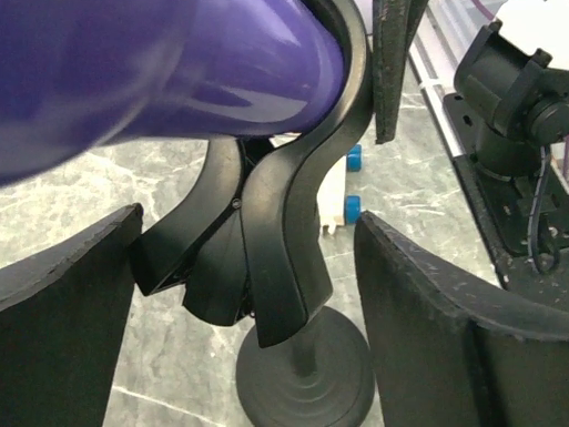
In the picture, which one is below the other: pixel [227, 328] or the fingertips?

In the picture, pixel [227, 328] is below the fingertips.

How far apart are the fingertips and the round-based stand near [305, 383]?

Estimated at 270 mm.

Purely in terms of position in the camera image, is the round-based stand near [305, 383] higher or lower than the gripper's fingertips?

In the camera image, the round-based stand near [305, 383] appears lower than the gripper's fingertips.

